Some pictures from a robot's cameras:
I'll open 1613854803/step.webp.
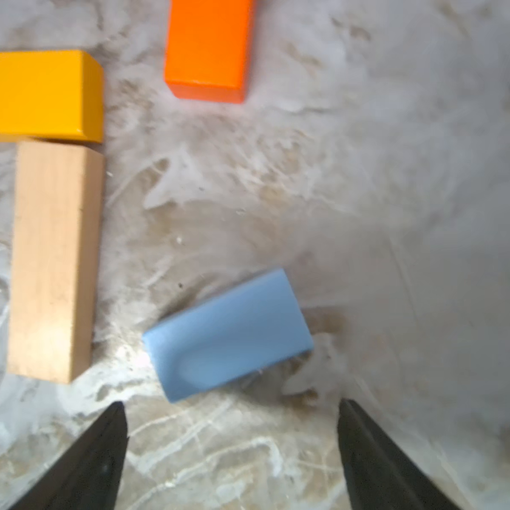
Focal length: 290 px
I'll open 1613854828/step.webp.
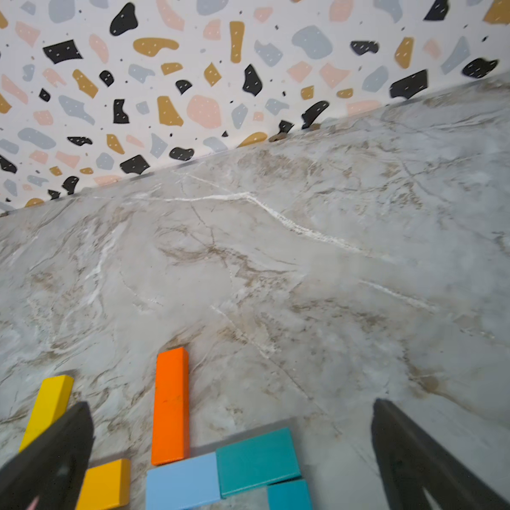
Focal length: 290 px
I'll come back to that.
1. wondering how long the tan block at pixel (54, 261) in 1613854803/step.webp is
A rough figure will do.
roughly 4 in
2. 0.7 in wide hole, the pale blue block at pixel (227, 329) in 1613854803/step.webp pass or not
no
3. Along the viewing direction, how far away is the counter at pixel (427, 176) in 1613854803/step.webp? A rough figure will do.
roughly 4 in
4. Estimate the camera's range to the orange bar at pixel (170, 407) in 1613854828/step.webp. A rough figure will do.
roughly 10 in
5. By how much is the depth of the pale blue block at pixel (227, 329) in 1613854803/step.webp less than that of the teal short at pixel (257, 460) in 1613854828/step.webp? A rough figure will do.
4 in
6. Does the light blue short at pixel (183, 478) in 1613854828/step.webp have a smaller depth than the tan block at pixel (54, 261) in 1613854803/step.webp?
no
